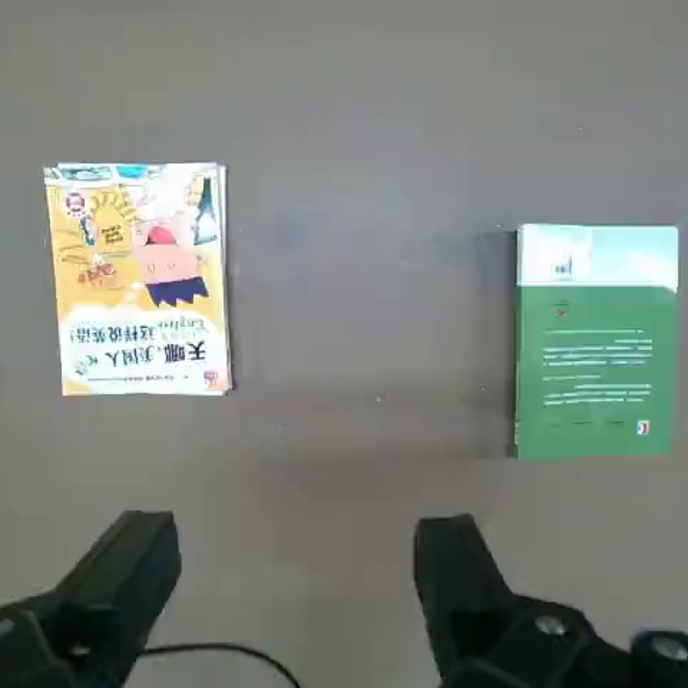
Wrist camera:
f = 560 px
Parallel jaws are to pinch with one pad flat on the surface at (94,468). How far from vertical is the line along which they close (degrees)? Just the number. 0
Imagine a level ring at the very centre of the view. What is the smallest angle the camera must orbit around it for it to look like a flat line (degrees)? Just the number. 84
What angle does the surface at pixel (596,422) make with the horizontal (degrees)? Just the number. 5
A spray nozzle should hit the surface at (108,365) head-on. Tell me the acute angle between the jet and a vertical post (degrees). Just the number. 2
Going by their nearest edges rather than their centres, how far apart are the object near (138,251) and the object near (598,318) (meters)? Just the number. 0.29
